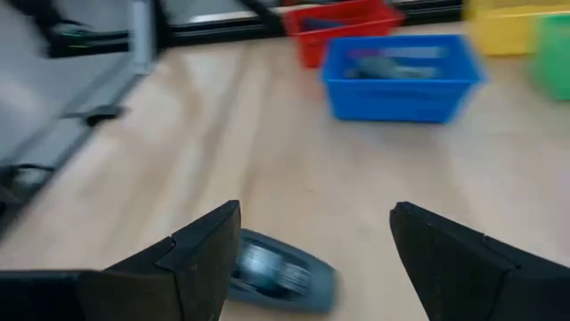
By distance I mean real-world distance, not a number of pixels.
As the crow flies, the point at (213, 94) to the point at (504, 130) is 35.5 cm.
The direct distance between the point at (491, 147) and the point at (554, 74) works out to 12.9 cm.
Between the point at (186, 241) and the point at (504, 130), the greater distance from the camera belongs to the point at (504, 130).
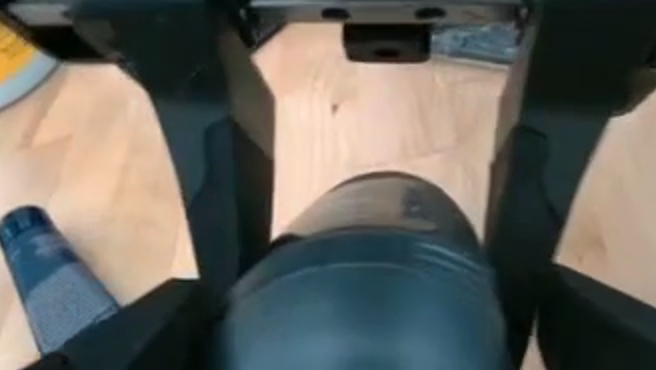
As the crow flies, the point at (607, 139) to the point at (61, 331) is 25.3 cm.
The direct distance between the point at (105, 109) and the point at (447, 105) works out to 22.7 cm.
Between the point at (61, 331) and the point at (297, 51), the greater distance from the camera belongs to the point at (297, 51).
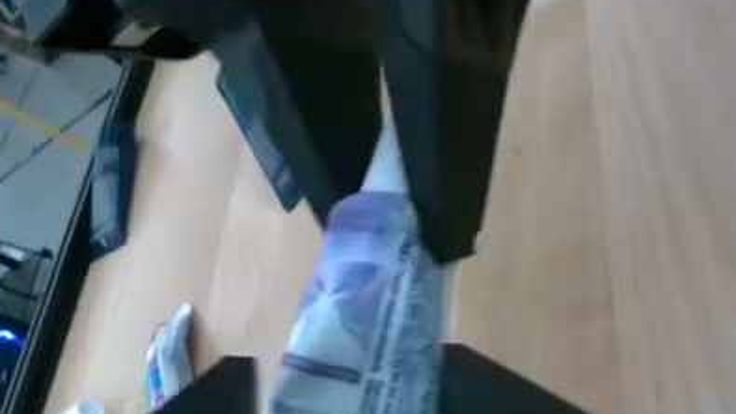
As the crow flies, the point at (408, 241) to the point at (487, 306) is 9.0 cm.
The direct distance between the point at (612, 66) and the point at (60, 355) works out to 36.1 cm.
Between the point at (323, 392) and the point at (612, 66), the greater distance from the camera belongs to the point at (612, 66).
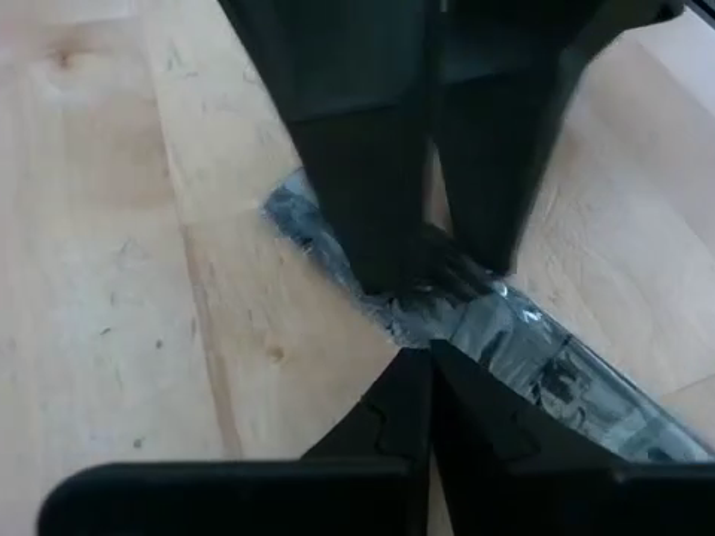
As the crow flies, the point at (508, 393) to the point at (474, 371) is 1.1 cm.
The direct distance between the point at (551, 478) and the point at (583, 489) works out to 0.6 cm.
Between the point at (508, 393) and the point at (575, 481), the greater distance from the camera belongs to the point at (508, 393).
